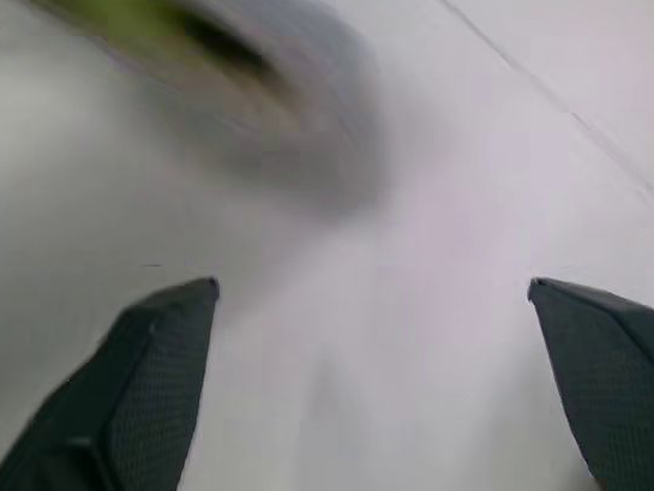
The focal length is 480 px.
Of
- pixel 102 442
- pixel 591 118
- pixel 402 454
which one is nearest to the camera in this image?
pixel 102 442

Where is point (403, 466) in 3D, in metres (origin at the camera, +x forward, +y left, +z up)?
(0.150, -0.025, -0.071)

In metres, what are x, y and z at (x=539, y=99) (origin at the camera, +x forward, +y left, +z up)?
(0.234, -0.106, 0.073)

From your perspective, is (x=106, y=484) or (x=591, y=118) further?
(x=591, y=118)

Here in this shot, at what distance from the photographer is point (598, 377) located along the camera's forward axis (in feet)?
0.249

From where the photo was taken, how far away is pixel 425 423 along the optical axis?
0.155 meters

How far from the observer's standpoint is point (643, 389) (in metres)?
0.066

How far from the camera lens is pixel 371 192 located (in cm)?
18.5

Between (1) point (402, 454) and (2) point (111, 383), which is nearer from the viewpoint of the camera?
(2) point (111, 383)

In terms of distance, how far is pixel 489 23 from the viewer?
247 mm

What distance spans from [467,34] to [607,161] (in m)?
0.094

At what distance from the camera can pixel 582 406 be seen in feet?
0.264

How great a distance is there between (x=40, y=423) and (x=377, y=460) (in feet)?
0.376

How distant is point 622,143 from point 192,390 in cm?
24.3

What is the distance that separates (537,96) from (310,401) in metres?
0.186

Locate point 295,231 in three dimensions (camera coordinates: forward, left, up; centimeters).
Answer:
(17.1, 1.1, 0.5)

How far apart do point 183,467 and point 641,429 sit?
0.235 ft

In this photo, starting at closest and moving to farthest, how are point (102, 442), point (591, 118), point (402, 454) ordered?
1. point (102, 442)
2. point (402, 454)
3. point (591, 118)

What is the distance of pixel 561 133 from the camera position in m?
0.228

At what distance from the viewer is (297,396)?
0.489 ft

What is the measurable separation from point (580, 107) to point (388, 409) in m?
0.186

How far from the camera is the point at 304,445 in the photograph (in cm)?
14.4
